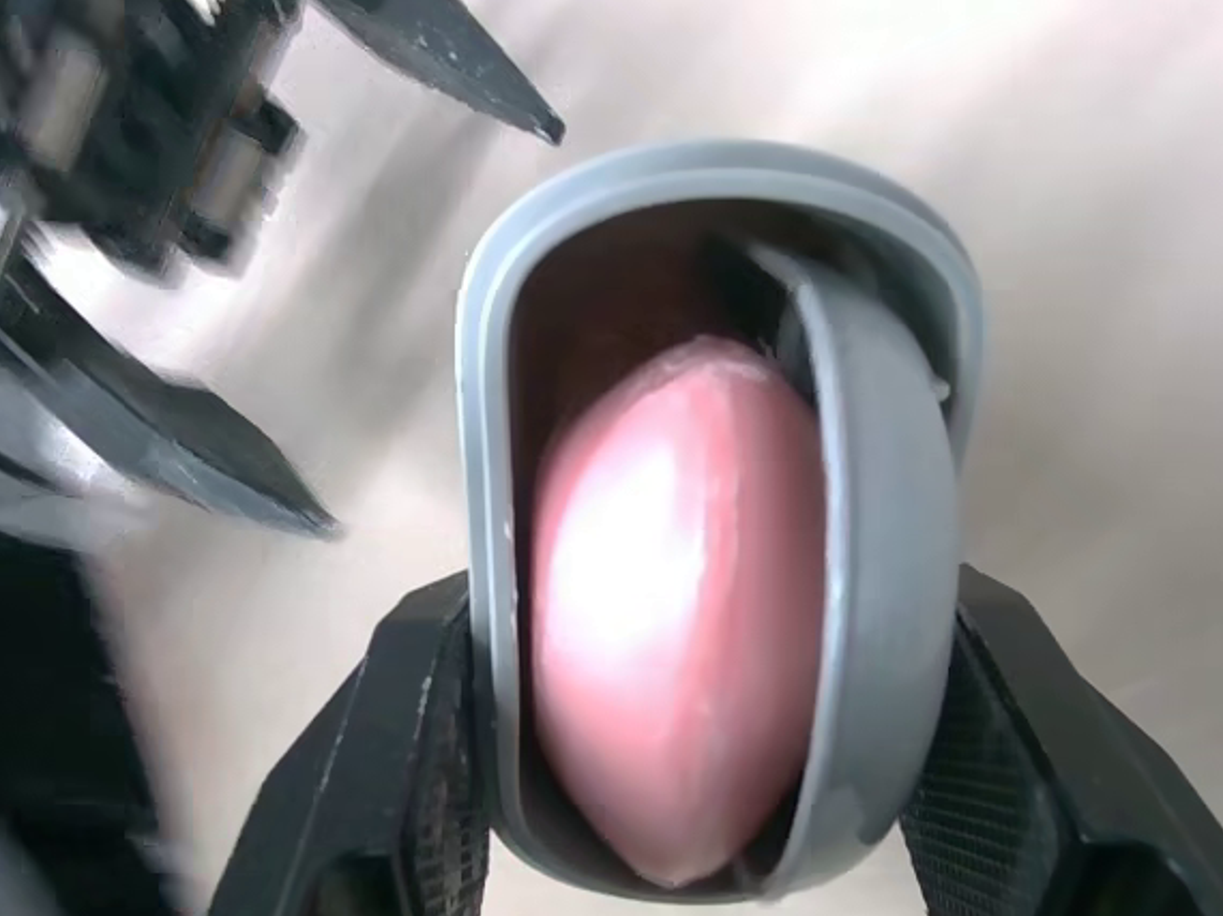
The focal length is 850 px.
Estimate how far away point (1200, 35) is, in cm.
12.6
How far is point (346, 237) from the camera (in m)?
0.260
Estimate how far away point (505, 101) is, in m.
0.137
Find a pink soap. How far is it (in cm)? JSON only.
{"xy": [672, 606], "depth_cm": 5.6}
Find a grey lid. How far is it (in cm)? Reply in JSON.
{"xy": [874, 520], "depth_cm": 5.5}
